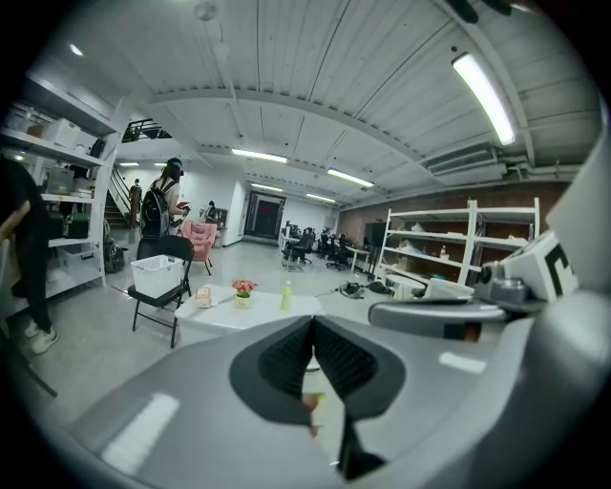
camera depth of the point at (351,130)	1799 millimetres
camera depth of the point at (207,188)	4050 millimetres
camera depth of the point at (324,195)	5474 millimetres
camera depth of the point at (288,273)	3242 millimetres
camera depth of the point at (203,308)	750 millimetres
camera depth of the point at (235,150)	2485 millimetres
